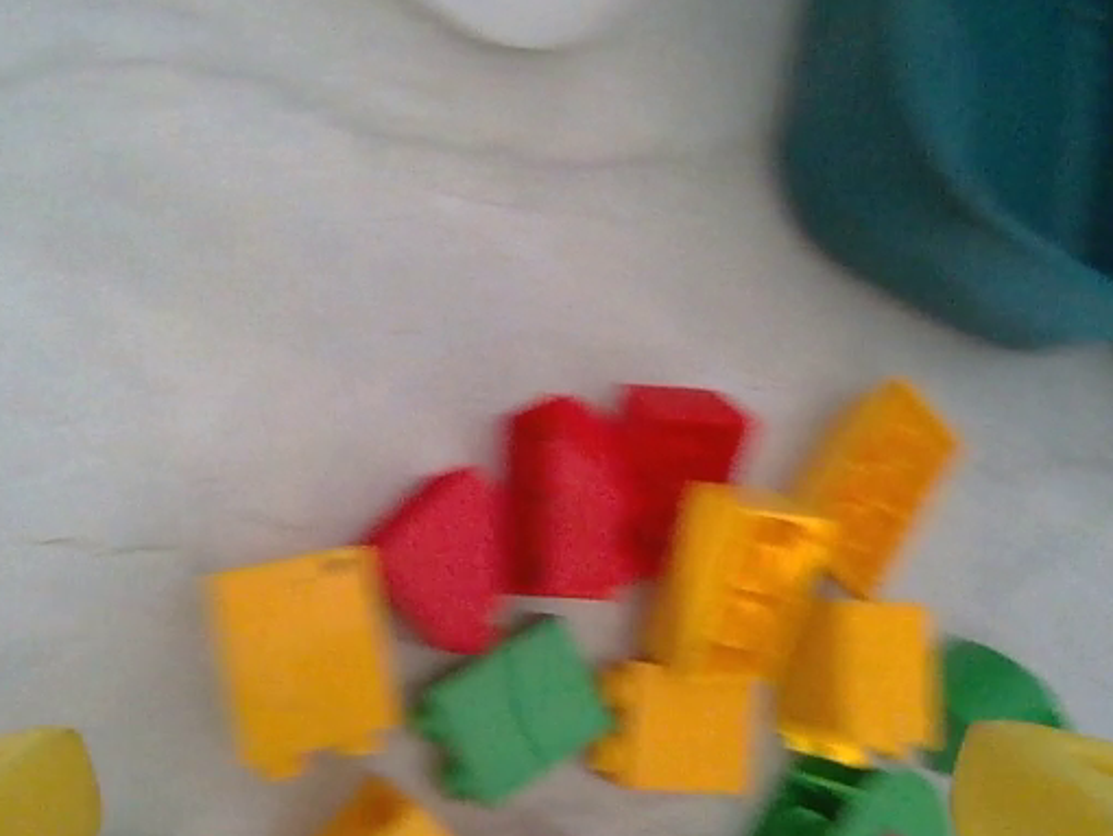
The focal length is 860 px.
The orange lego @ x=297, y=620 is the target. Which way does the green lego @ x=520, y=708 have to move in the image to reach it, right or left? left
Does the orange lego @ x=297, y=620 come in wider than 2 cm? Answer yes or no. yes
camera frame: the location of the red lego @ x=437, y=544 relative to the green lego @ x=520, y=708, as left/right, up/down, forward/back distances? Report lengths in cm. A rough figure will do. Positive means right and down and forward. [-2, -4, -2]
